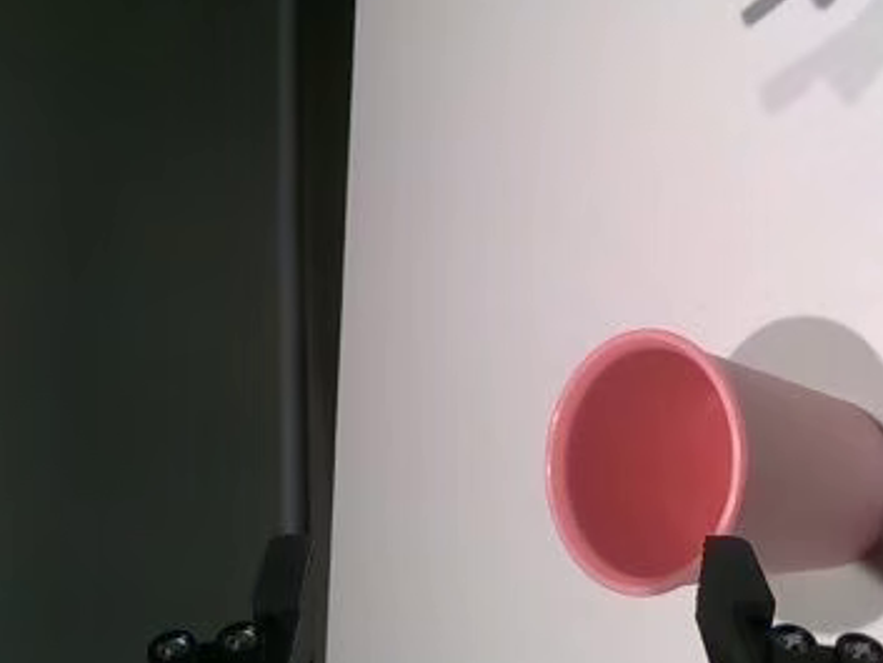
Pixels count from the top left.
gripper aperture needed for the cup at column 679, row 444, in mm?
57 millimetres, roughly.
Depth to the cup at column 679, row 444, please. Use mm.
297 millimetres.
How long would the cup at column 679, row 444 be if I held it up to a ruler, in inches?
It's 3.8 inches long.
